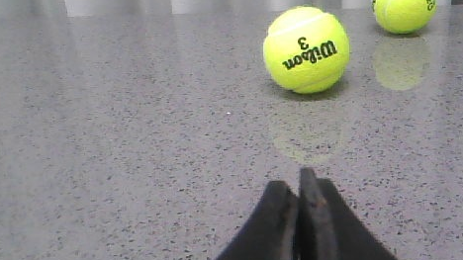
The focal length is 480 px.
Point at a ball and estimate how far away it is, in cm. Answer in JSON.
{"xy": [306, 44], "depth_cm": 35.3}
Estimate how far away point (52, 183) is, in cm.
28.6
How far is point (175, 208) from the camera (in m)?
0.258
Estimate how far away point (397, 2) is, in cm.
48.8
